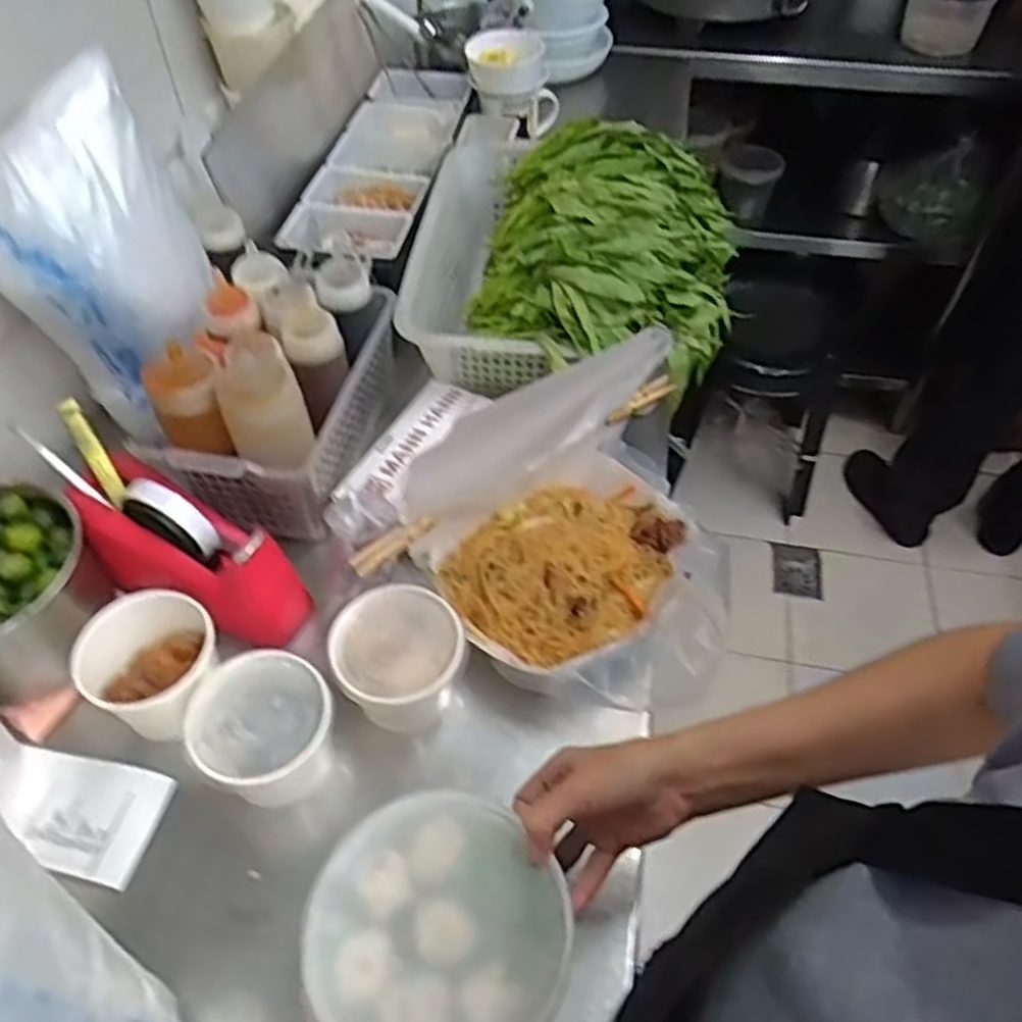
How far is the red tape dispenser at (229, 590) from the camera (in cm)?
68.0
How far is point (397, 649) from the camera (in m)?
0.58
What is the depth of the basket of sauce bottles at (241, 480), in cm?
73.0
